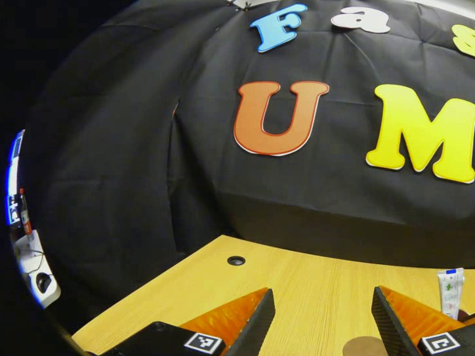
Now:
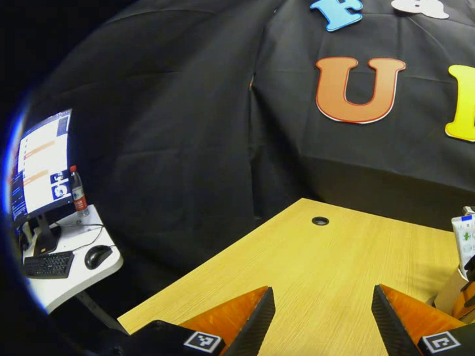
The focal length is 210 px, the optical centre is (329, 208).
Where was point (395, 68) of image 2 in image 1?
[317, 92]
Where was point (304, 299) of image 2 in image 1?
hidden
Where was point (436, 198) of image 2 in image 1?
[356, 234]
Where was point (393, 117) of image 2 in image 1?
[310, 148]
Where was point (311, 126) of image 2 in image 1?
[227, 159]
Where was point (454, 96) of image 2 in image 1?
[378, 120]
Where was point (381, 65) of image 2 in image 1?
[303, 90]
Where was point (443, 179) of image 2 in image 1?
[364, 213]
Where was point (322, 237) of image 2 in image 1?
[237, 278]
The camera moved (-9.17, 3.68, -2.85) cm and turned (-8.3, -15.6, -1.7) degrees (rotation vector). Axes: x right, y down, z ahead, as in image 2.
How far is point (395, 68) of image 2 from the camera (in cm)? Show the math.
In image 1: (317, 92)
Lens distortion: too large to triangulate
Depth ≈ 50.4 cm
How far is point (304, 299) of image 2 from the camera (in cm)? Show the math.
In image 1: hidden, so can't triangulate
Depth ≈ 35.2 cm
